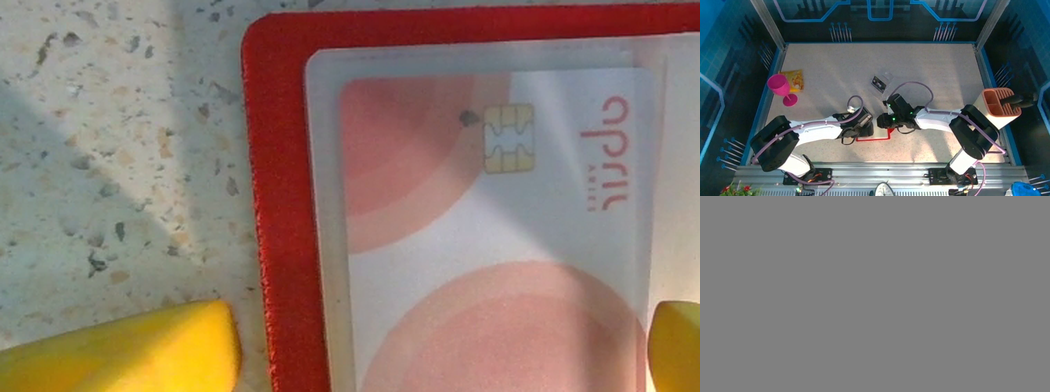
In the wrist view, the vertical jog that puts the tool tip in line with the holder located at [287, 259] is 1.4 centimeters up.
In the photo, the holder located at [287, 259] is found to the left of the gripper.
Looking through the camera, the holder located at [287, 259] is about 8.8 centimeters away.
